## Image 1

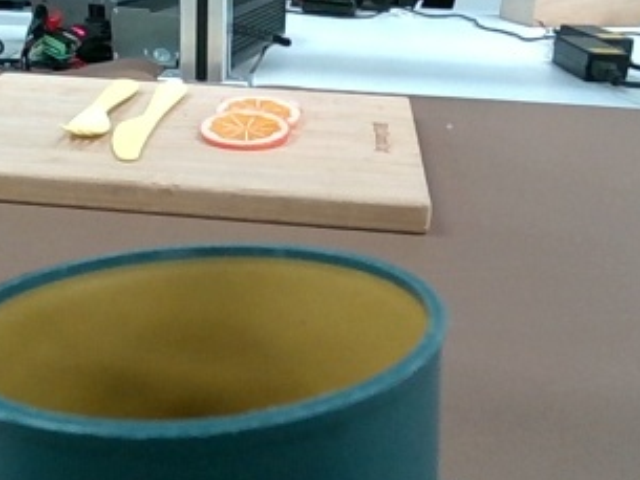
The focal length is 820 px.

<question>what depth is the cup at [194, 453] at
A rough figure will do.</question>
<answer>9 cm</answer>
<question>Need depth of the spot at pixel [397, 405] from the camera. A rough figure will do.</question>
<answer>11 cm</answer>
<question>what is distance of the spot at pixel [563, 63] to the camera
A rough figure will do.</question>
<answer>93 cm</answer>
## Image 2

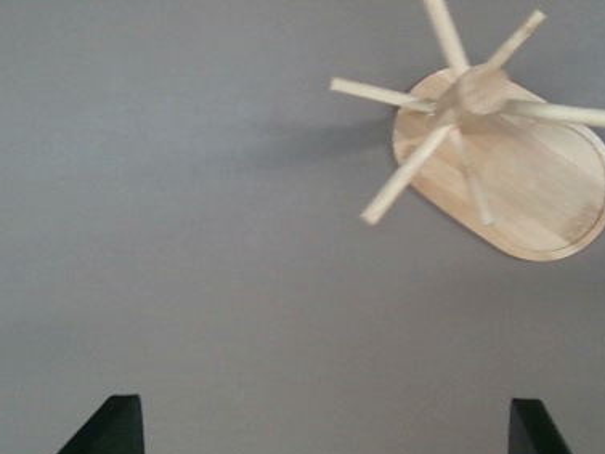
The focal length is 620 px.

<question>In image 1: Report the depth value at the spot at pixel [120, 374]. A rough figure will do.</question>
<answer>15 cm</answer>
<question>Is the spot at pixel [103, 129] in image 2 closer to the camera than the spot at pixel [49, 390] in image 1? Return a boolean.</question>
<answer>false</answer>
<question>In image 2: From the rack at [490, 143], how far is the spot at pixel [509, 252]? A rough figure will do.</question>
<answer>10 cm</answer>
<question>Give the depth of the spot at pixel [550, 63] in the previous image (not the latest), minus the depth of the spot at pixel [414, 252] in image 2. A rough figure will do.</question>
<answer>37 cm</answer>
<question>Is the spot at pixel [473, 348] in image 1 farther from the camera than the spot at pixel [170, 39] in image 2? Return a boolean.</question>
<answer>false</answer>
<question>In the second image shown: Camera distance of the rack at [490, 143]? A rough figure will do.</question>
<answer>55 cm</answer>
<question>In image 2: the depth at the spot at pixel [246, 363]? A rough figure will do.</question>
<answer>62 cm</answer>
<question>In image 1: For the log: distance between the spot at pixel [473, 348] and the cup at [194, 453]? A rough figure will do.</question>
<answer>24 cm</answer>
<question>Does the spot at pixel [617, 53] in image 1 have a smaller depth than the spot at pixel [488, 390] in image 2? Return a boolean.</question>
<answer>false</answer>
